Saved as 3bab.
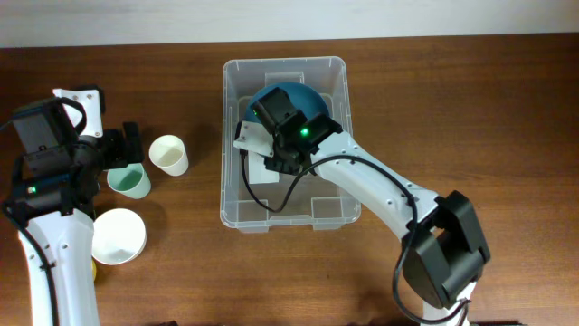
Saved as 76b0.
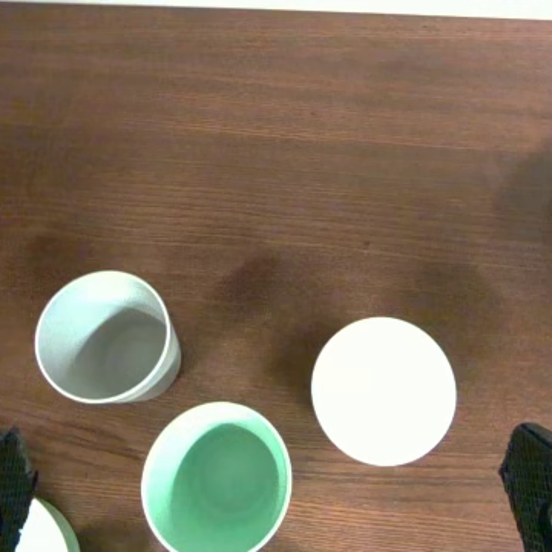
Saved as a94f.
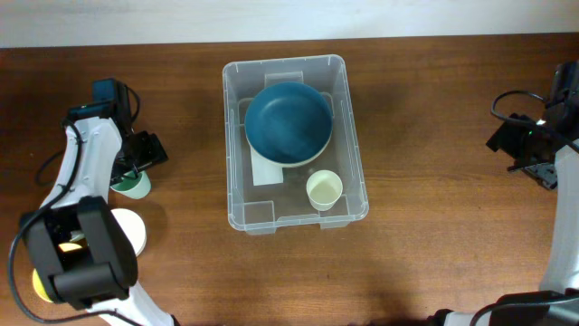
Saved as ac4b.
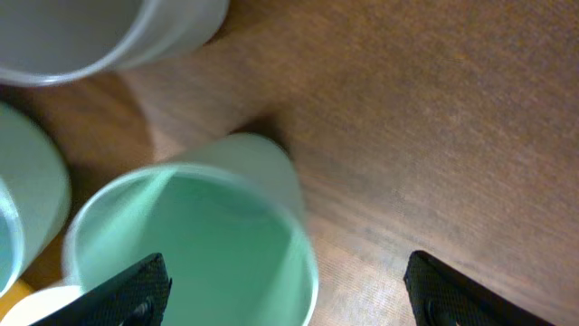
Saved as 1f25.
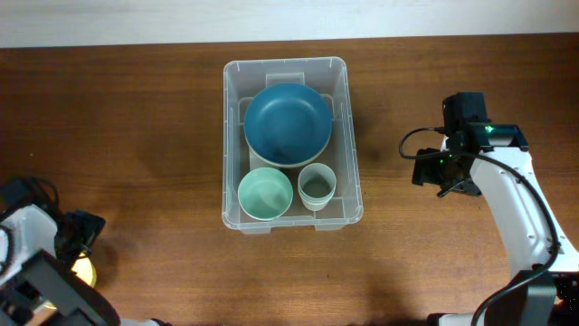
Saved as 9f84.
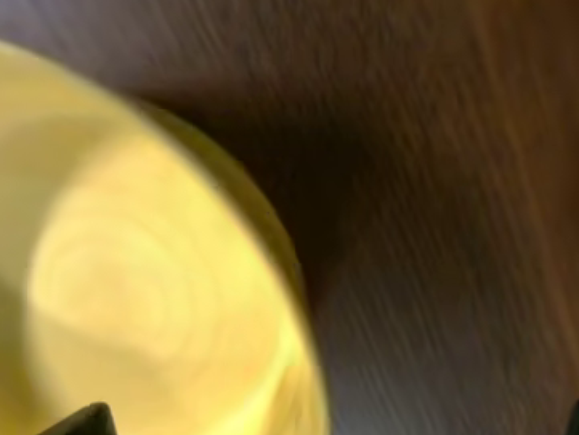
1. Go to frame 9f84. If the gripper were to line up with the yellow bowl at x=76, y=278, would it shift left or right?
left
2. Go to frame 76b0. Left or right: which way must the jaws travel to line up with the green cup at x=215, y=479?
left
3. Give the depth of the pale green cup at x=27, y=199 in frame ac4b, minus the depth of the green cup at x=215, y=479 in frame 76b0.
-18.8 centimetres
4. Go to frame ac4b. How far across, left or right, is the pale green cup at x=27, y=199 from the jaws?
left by 12.8 centimetres
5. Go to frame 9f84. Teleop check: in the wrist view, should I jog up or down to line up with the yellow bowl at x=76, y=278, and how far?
up by 0.8 centimetres
